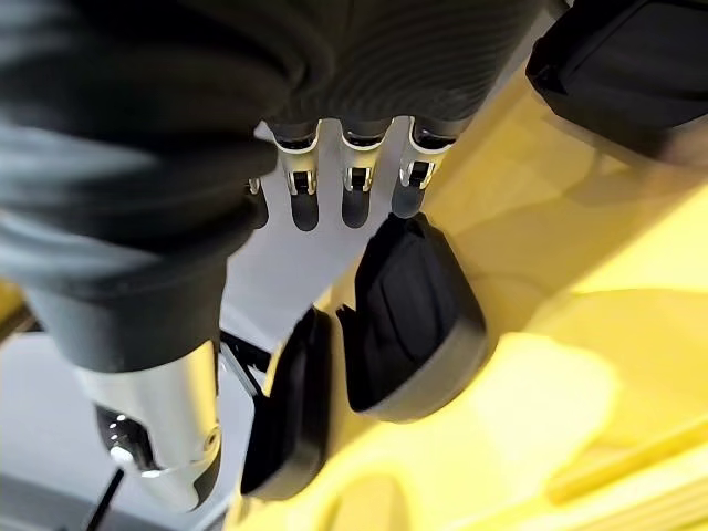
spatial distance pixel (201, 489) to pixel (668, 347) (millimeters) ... 207
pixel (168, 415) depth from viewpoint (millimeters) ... 86
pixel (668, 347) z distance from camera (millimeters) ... 160
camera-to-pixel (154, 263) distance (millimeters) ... 55
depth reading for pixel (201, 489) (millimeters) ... 121
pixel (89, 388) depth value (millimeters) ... 75
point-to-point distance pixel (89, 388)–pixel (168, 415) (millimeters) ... 19
